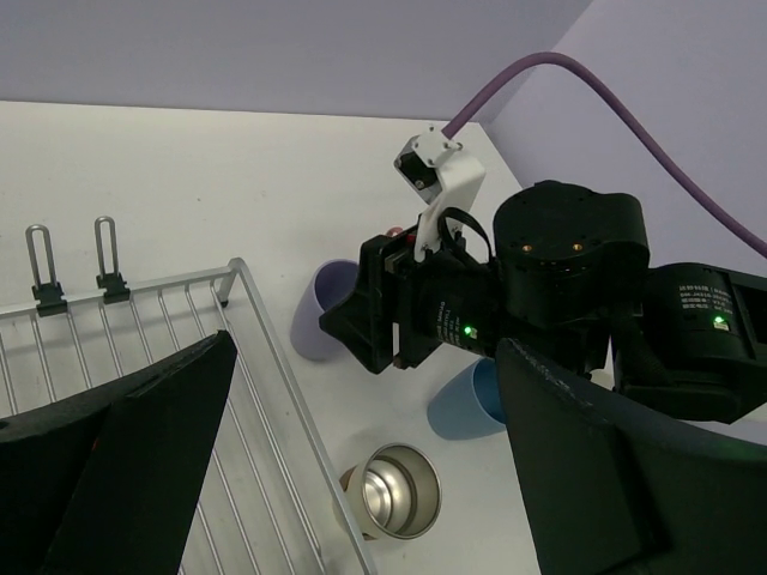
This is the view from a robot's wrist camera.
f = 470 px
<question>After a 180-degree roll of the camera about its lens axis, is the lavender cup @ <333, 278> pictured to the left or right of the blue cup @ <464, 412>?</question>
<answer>right</answer>
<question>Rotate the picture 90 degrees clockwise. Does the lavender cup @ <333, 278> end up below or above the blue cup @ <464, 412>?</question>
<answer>above</answer>
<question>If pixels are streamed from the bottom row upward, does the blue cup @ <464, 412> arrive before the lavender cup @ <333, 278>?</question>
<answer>yes</answer>
